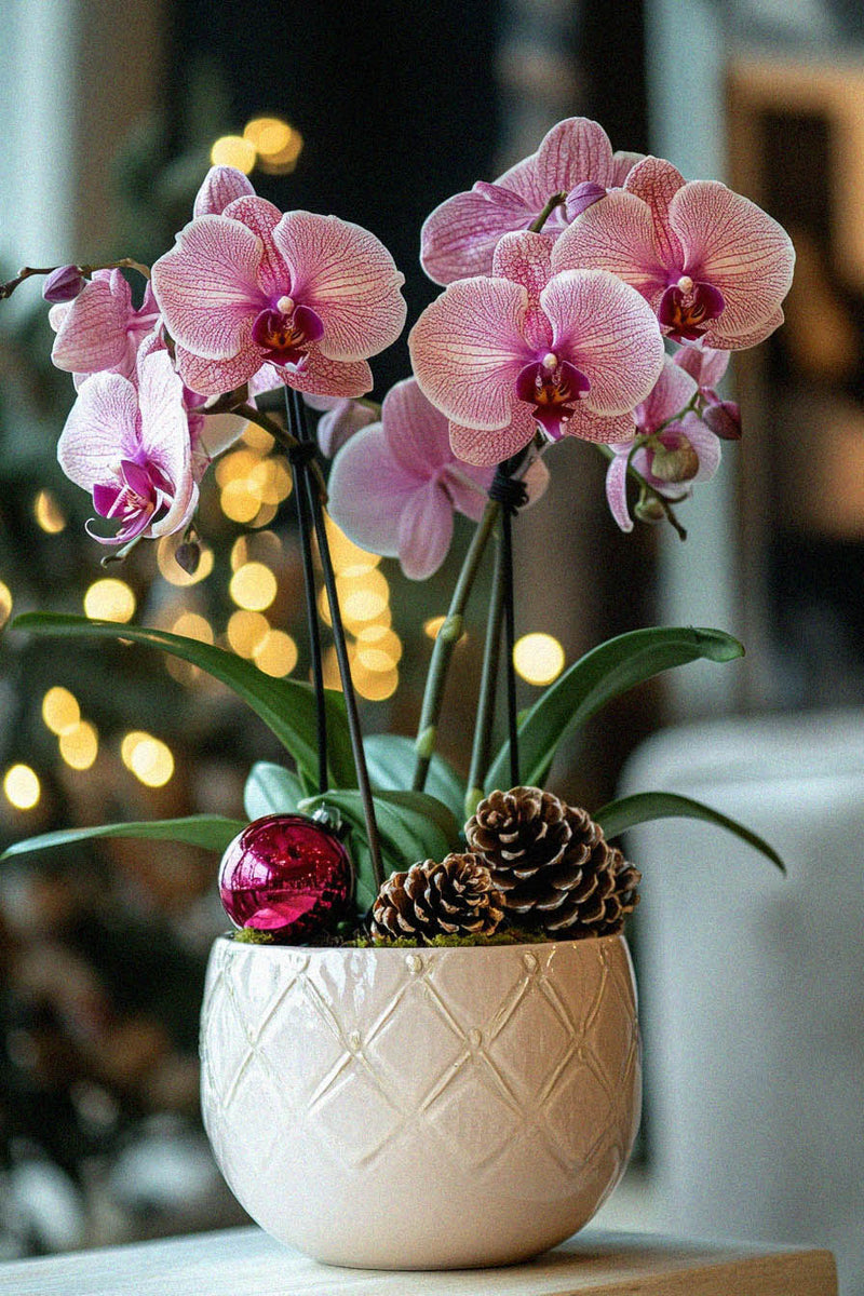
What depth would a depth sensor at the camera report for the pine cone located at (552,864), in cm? 81 centimeters
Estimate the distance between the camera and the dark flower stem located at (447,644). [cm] 86 centimeters
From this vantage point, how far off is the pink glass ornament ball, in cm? 80 centimeters
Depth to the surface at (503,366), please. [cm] 78 centimeters
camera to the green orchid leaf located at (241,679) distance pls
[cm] 85 centimeters
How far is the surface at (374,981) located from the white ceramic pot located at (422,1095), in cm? 4 centimeters
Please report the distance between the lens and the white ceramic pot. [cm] 77 centimeters
